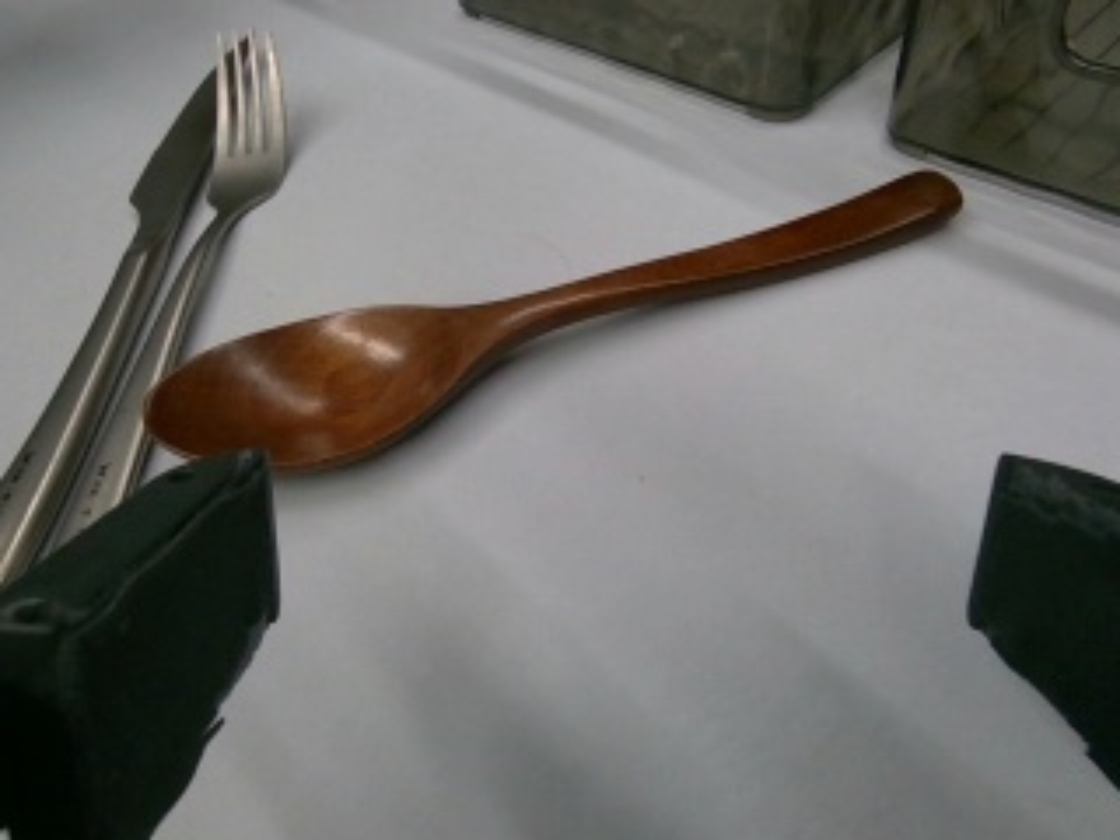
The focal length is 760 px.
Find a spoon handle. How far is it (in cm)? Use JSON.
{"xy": [908, 204], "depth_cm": 16.9}
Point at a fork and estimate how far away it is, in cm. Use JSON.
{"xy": [250, 162], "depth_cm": 23.2}
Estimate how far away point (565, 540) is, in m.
0.138
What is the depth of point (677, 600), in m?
0.128
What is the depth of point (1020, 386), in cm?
14.1
